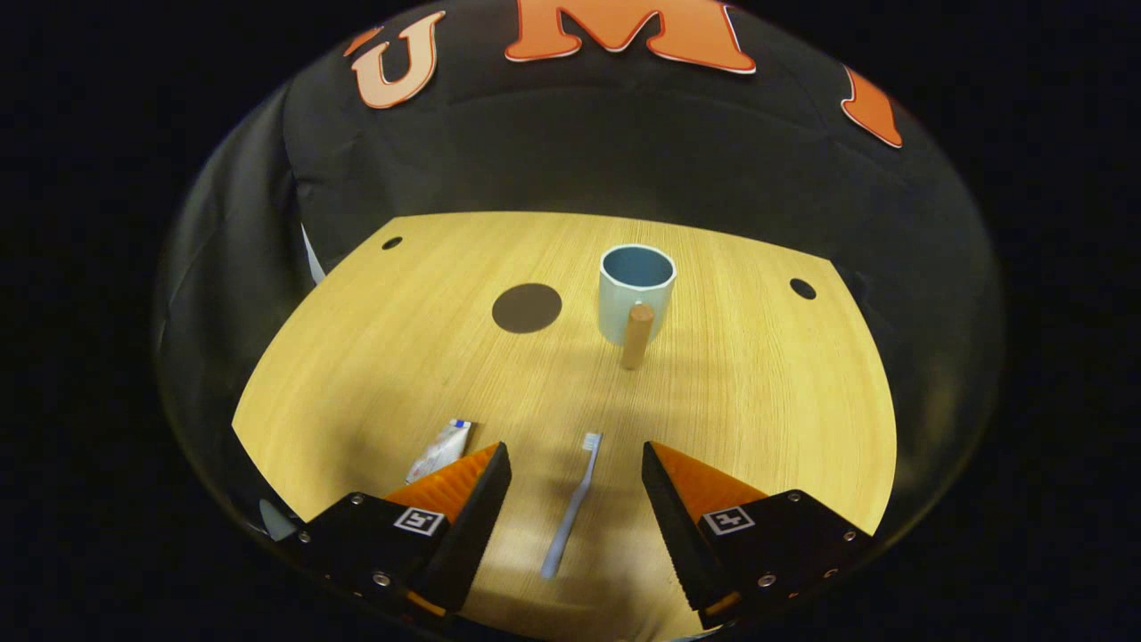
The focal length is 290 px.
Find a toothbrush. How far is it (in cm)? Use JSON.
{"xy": [592, 440], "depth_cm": 23.8}
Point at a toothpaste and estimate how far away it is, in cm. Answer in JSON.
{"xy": [446, 451], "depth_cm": 20.8}
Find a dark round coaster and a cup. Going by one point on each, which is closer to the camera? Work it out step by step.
Dark round coaster: at (529, 306), depth ≈ 35.9 cm
Cup: at (636, 266), depth ≈ 30.8 cm
Compare the depths: 30.8 < 35.9
Closer: cup
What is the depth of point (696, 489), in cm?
9.0
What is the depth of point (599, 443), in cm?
23.5
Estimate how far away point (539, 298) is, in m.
0.369
